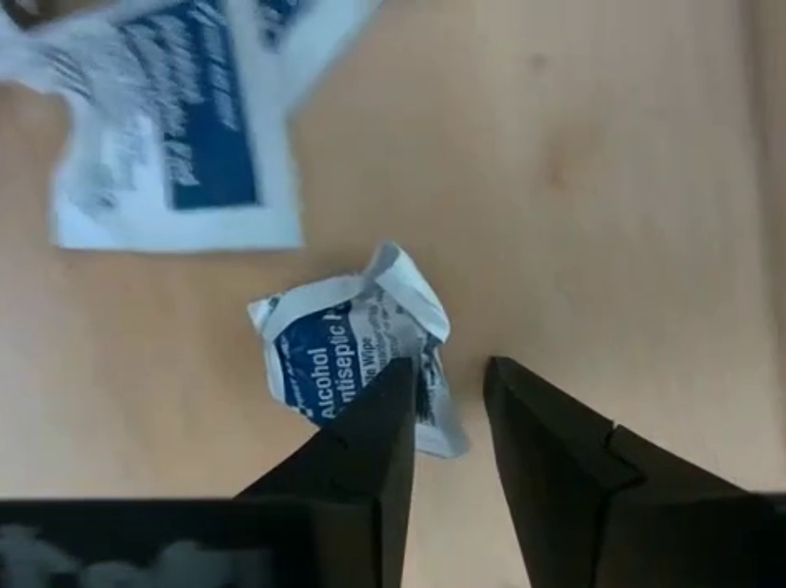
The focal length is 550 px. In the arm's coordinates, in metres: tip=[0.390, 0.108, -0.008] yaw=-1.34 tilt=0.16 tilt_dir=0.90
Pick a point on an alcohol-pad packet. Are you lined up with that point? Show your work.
Alcohol-pad packet: at (352, 322)
Going straight down, the gripper lands at: (464, 387)
Gap right in the image ~ -0.021 m
Gap up in the image ~ 0.015 m
Image right, in the arm's axes = (cos(yaw), sin(yaw)) = (cos(-1.34), sin(-1.34)) = (0.229, -0.973)
Image up, in the arm's axes = (-sin(yaw), cos(yaw)) = (0.973, 0.229)
Move = gap right * image right + gap up * image up = -0.021 * (0.229, -0.973) + 0.015 * (0.973, 0.229) = (0.010, 0.024) m
Target = tip + move = (0.390, 0.108) + (0.010, 0.024) = (0.400, 0.132) m
Distance to move = sqrt(0.010**2 + 0.024**2) = 0.026 m
Lined up (within 0.02 m)? 0.026 >= 0.02, so no
